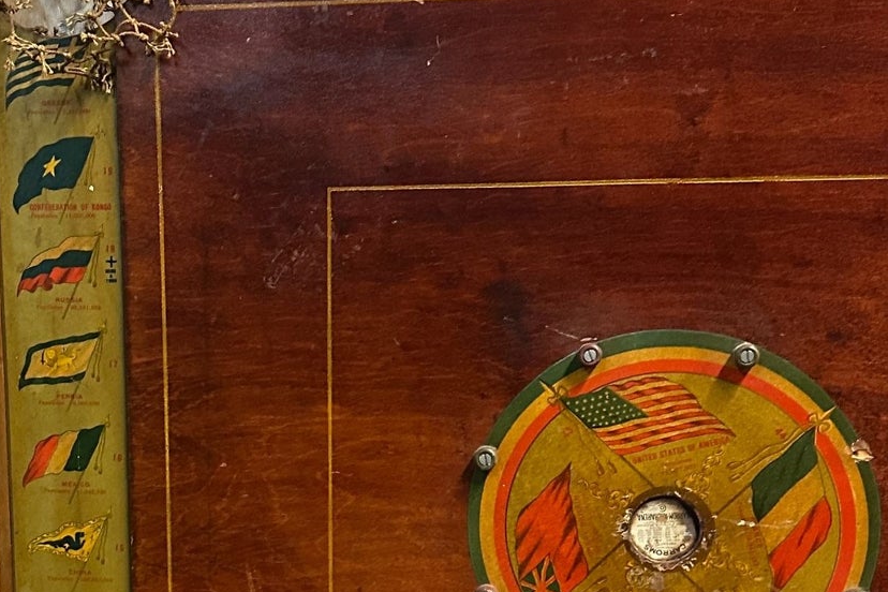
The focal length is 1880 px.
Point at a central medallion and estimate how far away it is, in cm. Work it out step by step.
Location: (675, 520)
Edge pixels: (470, 499), (875, 545)
Span in the image = √((875 - 470)² + (545 - 499)²) = 408 px
Real span ≈ 21.4 cm
Depth = focal length · real span / span in the image = 1880 · 21.4 / 408 = 98.6 cm
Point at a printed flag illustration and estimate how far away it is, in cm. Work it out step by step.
Location: (792, 508)
Edge pixels: (780, 590), (809, 426)
Span in the image = √((809 - 780)² + (590 - 426)²) = 167 px
Real span ≈ 8.6 cm
Depth = focal length · real span / span in the image = 1880 · 8.6 / 167 = 96.8 cm
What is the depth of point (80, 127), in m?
1.003
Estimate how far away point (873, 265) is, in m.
0.940
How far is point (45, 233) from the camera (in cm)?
101.4
